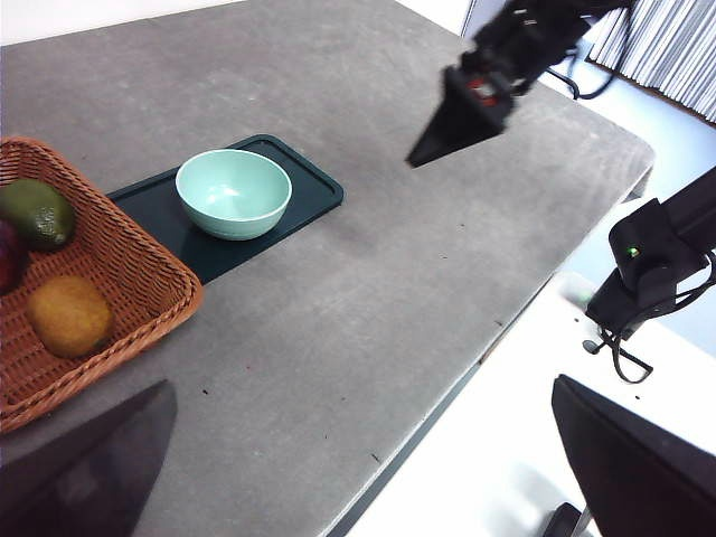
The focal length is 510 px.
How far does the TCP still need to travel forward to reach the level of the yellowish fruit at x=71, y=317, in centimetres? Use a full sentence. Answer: Counting only the direction the gripper points, the yellowish fruit at x=71, y=317 is ahead of the jaw tips by 26.4 centimetres.
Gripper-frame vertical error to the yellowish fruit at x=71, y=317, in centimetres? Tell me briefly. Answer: Shift 10.8 centimetres down.
